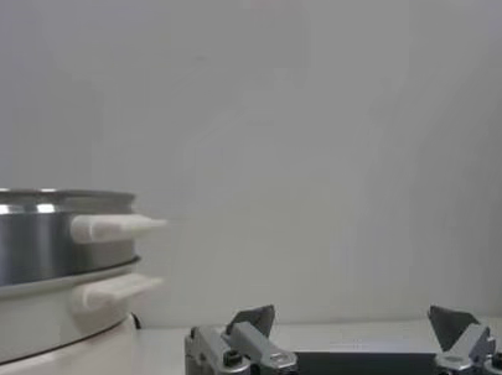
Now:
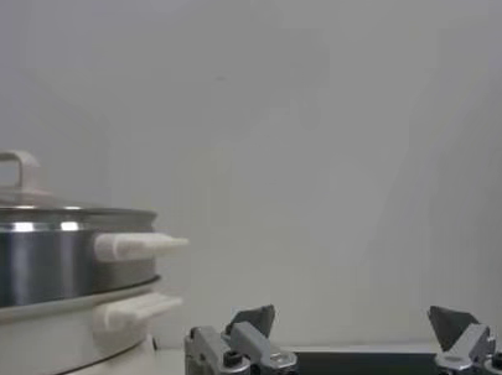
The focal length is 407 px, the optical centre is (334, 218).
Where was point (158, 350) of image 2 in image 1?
[140, 330]
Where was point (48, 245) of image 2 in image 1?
[24, 227]
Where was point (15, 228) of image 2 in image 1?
out of view
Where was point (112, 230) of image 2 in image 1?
[89, 212]
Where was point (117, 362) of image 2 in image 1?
[97, 340]
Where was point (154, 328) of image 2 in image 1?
[134, 307]
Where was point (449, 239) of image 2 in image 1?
[428, 220]
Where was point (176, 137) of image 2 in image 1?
[155, 117]
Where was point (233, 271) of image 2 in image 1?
[215, 251]
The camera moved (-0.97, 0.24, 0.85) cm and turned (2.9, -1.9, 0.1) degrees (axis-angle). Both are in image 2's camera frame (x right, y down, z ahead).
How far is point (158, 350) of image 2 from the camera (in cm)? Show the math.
Same point in image 1: (140, 330)
Lens distortion: small
Without the rotation = (140, 330) rotated by (-2.9, 1.9, -0.1) degrees = (154, 351)
Disparity in x = 154 - 158 = -4 px, too small to triangulate
Depth ~ 69.0 cm
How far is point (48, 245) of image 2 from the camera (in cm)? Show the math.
Same point in image 1: (24, 227)
Lens distortion: small
Without the rotation = (24, 227) rotated by (-2.9, 1.9, -0.1) degrees = (44, 248)
Disparity in x = 44 - 48 = -4 px, too small to triangulate
Depth ~ 30.9 cm
